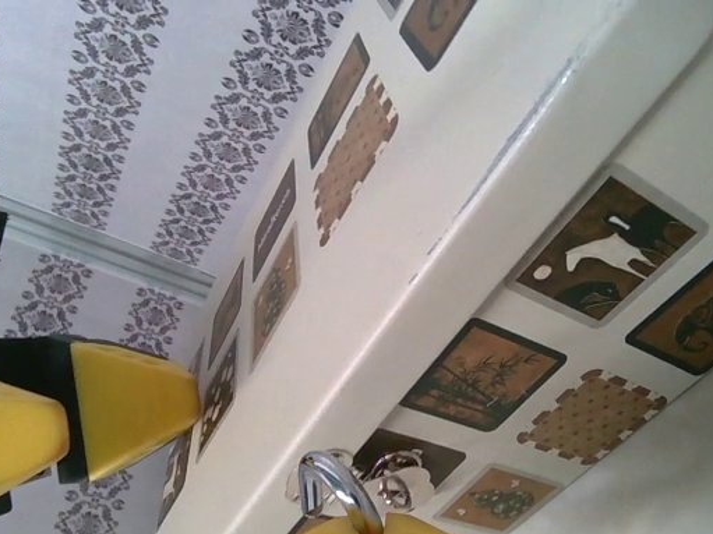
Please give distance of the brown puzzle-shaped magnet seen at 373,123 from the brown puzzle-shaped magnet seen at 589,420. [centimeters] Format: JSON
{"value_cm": 9}
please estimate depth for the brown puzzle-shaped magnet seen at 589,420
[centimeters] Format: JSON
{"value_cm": 14}
